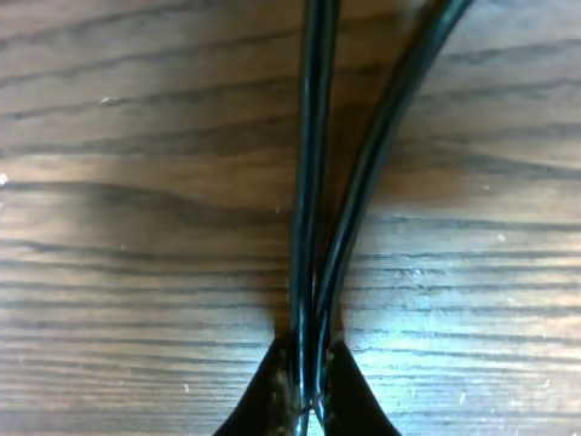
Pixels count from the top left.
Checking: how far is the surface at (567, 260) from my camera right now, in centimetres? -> 7.9 cm
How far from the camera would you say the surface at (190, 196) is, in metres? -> 0.081 m
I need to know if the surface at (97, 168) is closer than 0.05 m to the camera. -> No
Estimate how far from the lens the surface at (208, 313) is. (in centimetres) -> 9.4 cm
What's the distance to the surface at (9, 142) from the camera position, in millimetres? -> 79 mm
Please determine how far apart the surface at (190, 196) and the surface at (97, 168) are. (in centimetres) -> 1.9 cm
